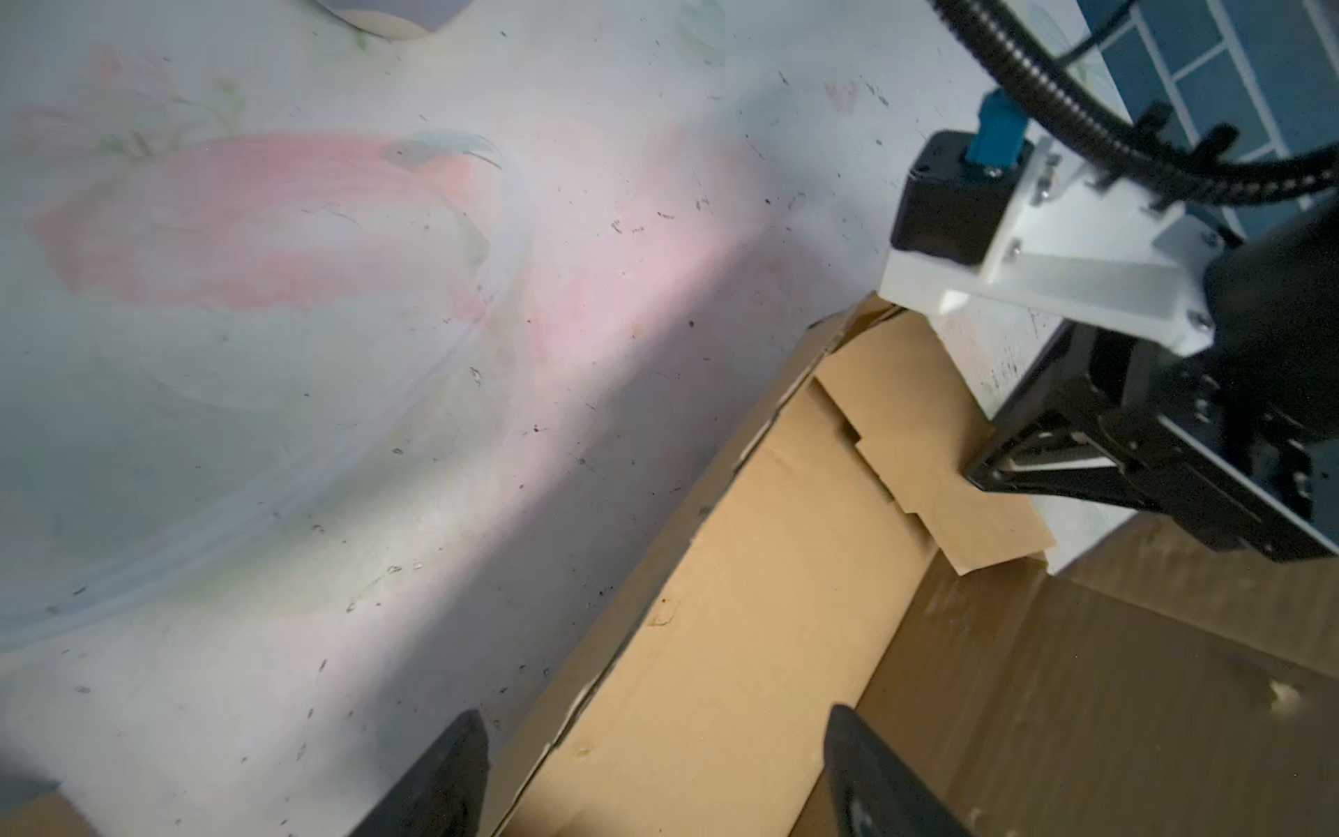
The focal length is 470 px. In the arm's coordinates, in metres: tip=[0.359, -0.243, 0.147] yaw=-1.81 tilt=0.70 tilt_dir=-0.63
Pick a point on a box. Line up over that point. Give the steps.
Box: pixel (1118, 699)
Spot straight below the gripper: (556, 622)
Offset right in the picture ≈ 0.218 m
Offset up in the picture ≈ -0.025 m
Picture right, in the arm's axes = (cos(yaw), sin(yaw)) = (cos(-1.81), sin(-1.81)) = (-0.237, -0.972)
Picture up, in the arm's axes = (-sin(yaw), cos(yaw)) = (0.972, -0.237)
Move = offset right × picture right + offset up × picture up = 0.218 × (-0.237, -0.972) + (-0.025) × (0.972, -0.237) = (-0.076, -0.206) m
Goal = tip + move = (0.359, -0.243) + (-0.076, -0.206) = (0.283, -0.449) m
Length of the move = √((-0.076)² + (-0.206)²) = 0.220 m
Lined up before the move (within 0.02 m)? 0.220 ≥ 0.02, so no
